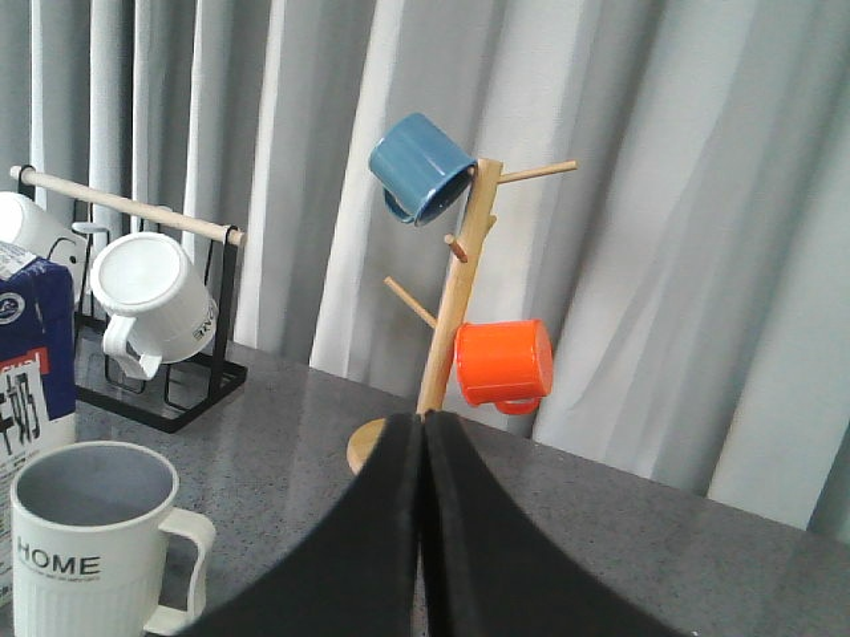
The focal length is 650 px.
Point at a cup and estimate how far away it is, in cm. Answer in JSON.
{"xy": [420, 166], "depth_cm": 52.8}
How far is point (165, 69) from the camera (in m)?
0.734
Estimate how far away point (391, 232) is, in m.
0.716
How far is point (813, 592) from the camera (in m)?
0.562
